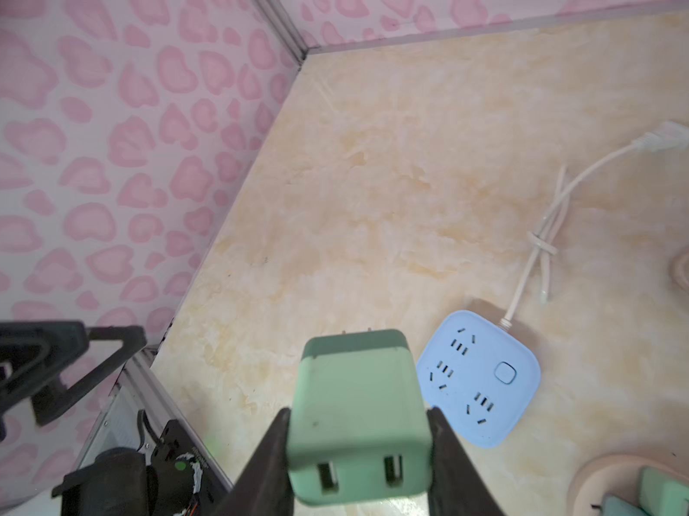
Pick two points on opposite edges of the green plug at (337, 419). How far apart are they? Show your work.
True span ~ 3.8 cm
Opposite edges: (289, 425), (424, 410)
Span in pixels = sqrt((424 - 289)**2 + (425 - 410)**2) = 136 px
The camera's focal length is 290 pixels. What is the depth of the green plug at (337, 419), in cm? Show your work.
Distance = focal length * true span / span in pixels = 290 * 3.8 / 136 = 8.1 cm
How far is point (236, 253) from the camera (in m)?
0.557
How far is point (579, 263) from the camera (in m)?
0.289
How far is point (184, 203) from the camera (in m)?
0.618
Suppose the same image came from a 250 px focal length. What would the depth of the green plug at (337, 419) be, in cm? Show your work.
Distance = focal length * true span / span in pixels = 250 * 3.8 / 136 = 7.0 cm
